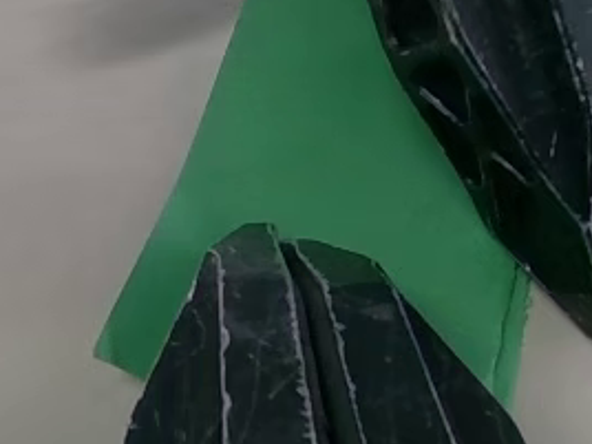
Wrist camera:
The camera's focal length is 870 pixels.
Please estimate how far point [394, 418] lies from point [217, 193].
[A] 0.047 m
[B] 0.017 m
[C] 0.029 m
A

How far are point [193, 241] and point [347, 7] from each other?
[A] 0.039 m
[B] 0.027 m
A

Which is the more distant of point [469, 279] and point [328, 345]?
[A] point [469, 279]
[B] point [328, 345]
A

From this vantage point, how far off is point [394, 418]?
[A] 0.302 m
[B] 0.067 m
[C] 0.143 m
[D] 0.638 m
B

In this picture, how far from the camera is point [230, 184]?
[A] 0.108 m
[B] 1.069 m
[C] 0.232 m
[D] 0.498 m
A

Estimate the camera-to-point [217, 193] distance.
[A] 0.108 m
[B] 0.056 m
A

